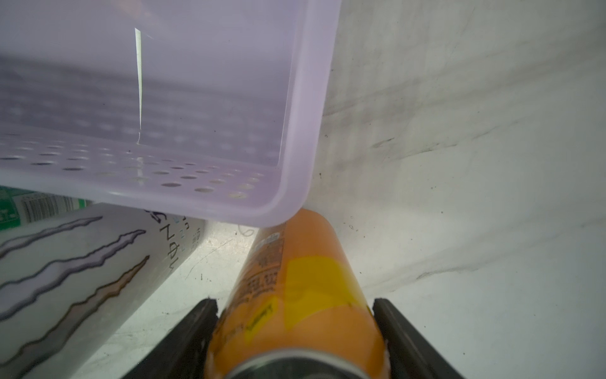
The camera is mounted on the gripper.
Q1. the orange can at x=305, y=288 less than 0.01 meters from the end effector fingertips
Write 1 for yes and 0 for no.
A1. 0

